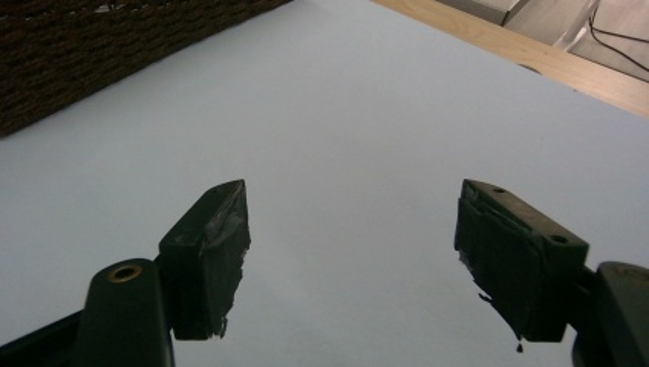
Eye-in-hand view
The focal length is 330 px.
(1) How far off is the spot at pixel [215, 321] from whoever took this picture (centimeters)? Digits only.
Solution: 7.4
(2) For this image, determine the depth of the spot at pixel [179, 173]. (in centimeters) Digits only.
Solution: 27.0
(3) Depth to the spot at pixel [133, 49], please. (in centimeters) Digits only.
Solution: 32.3
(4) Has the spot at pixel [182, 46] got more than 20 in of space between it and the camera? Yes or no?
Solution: No
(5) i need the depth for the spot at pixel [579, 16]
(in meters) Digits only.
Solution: 1.382
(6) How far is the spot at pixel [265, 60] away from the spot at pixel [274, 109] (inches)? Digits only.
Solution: 3.0
